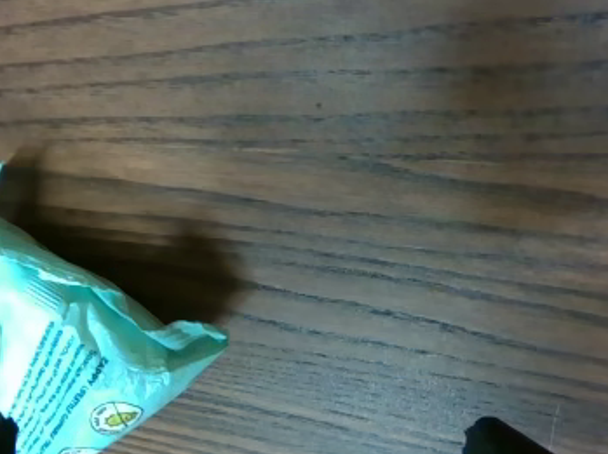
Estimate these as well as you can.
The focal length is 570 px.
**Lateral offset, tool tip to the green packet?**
5.1 cm left

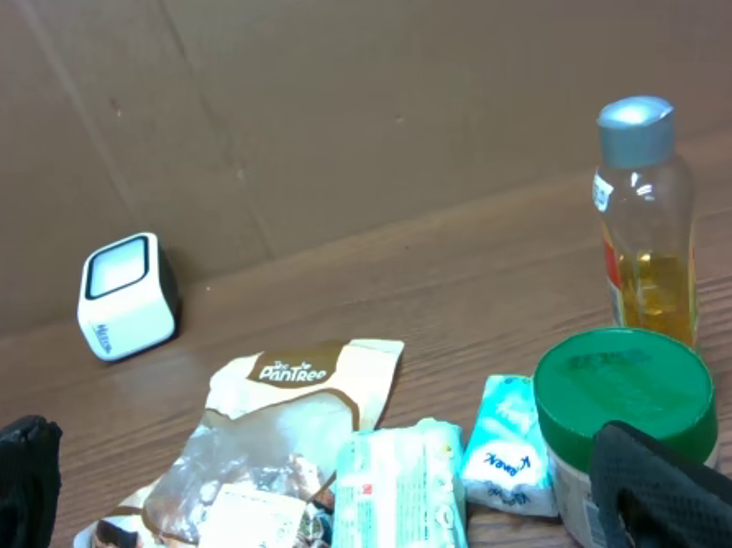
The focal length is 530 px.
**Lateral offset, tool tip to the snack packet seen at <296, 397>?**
3.0 cm left

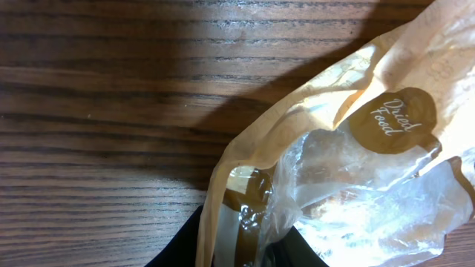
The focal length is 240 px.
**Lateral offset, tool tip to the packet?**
4.4 cm right

